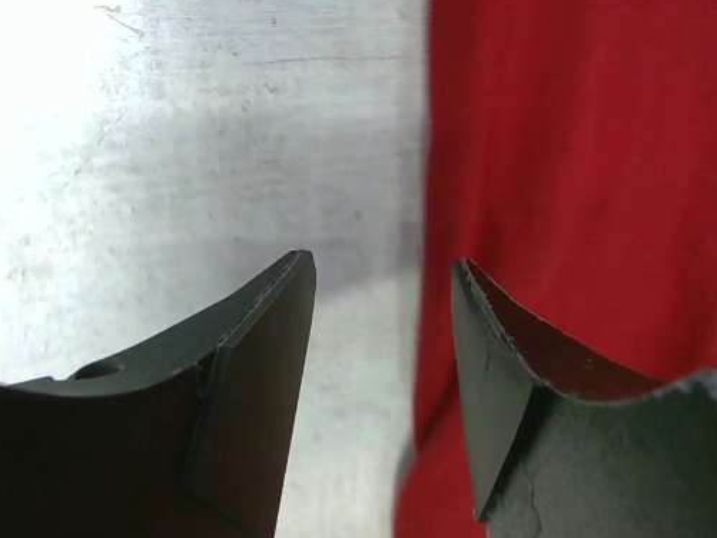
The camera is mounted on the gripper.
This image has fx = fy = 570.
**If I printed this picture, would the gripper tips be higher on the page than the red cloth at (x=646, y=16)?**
No.

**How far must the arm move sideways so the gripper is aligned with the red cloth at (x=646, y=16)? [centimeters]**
I'd say 7.8 cm to the right.

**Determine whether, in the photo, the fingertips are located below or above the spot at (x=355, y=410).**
In the photo, the fingertips are above the spot at (x=355, y=410).

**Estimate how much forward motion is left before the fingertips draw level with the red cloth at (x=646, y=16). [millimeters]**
70 mm from the fingertips.

